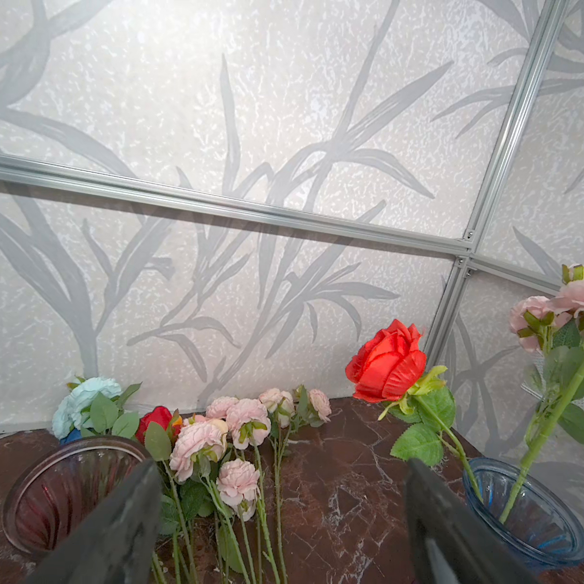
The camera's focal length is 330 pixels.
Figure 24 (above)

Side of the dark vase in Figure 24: left.
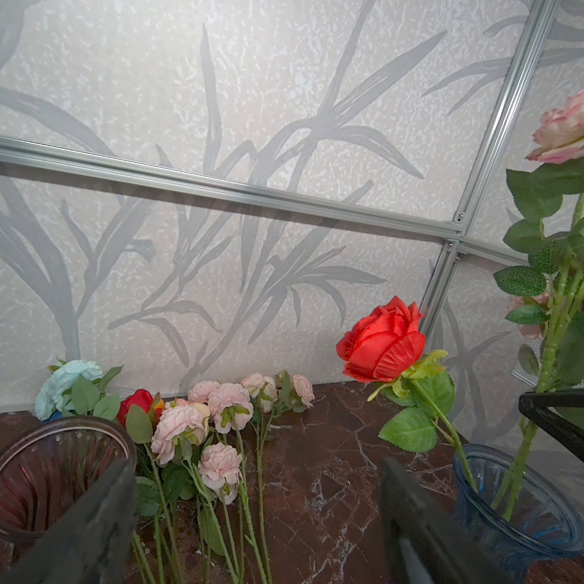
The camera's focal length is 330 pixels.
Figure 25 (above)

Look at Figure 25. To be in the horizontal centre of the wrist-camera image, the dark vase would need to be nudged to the left.
